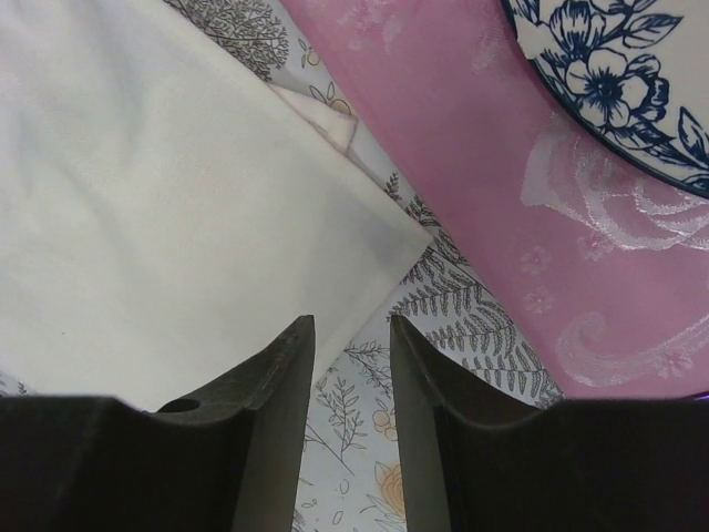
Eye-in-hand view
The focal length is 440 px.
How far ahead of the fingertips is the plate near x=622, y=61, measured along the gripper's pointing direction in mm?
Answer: ~61 millimetres
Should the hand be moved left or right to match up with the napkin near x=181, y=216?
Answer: left
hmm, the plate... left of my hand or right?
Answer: right
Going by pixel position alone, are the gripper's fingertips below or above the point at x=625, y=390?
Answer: above
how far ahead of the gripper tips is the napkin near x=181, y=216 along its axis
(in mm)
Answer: ~75 millimetres
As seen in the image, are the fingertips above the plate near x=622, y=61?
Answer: no
